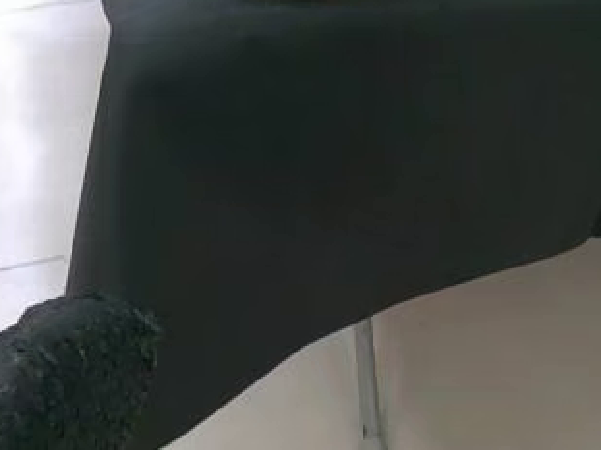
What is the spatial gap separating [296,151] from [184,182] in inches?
1.74

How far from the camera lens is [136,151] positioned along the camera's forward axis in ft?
0.94

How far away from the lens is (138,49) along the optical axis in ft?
0.88

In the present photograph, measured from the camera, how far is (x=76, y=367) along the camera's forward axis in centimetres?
8.1

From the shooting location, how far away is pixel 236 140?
0.29m

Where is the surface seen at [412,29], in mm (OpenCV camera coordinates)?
(39, -68, 277)

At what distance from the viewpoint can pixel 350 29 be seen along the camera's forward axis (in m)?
0.27

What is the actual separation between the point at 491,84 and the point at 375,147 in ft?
0.17

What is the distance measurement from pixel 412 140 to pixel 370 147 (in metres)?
0.02

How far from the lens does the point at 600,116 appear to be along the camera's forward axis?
333 millimetres

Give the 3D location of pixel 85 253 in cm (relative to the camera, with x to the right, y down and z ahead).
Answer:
(-8.9, 1.2, 32.8)

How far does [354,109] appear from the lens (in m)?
0.30

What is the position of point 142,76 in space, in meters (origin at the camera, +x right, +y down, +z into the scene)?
(-0.054, -0.050, 0.269)

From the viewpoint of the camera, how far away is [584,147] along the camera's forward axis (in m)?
0.35

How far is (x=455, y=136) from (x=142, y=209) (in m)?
0.13

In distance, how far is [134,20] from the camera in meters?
0.27
